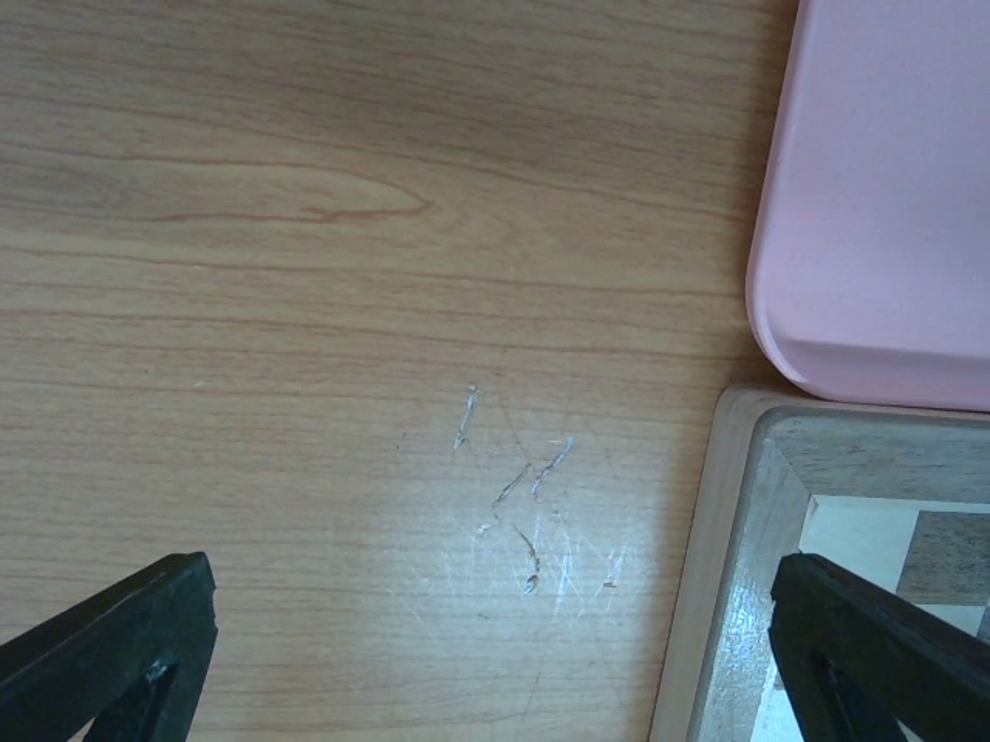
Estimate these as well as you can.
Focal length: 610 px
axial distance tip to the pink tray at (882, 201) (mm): 100
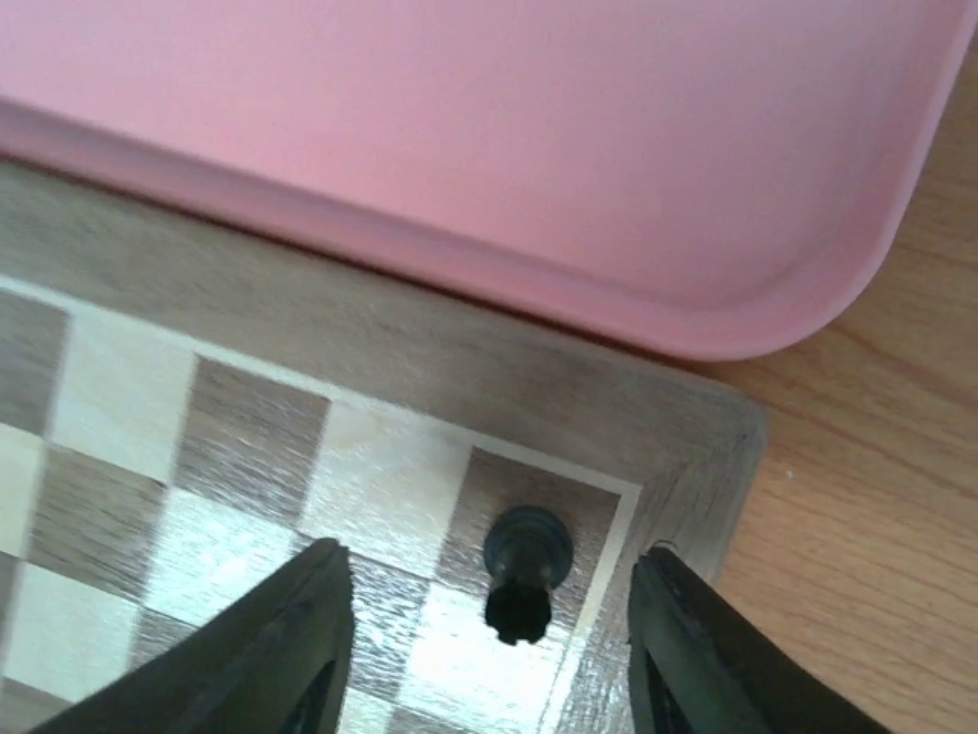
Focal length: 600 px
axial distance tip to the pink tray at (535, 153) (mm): 69
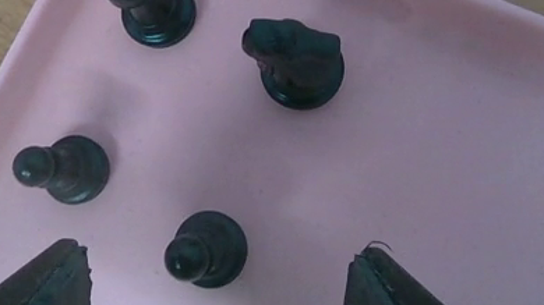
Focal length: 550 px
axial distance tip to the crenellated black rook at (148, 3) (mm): 38
